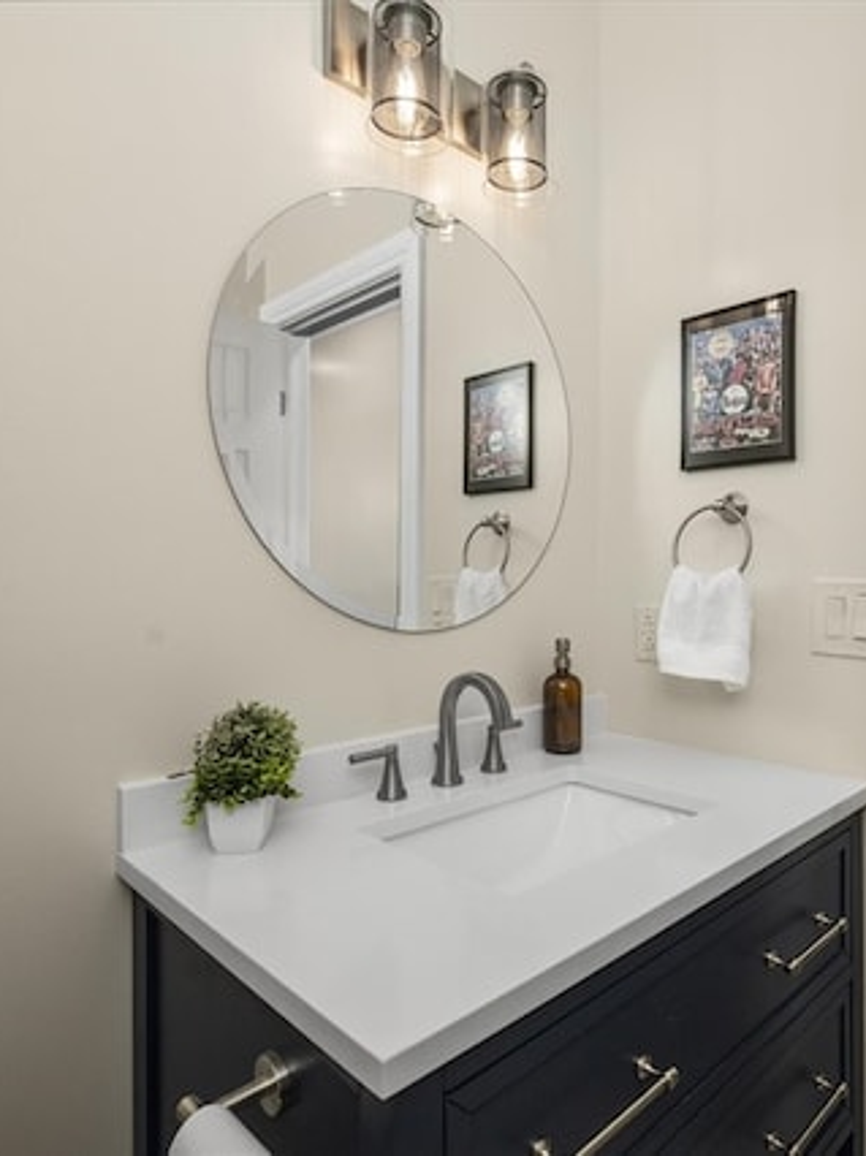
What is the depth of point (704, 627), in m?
1.344
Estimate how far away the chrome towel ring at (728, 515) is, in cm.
137.8
